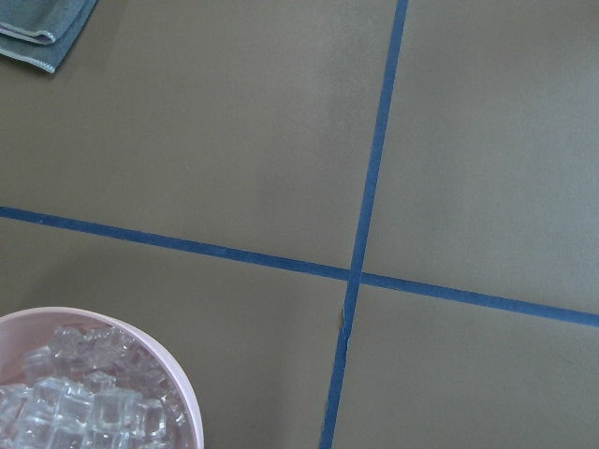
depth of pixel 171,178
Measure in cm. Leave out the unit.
39.8

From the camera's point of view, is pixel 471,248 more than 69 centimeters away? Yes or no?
No.

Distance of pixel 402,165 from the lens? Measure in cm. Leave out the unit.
39.1

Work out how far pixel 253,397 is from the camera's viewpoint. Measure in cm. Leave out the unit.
36.9

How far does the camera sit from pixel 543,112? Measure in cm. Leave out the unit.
39.3

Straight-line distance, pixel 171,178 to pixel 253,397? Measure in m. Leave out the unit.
0.207

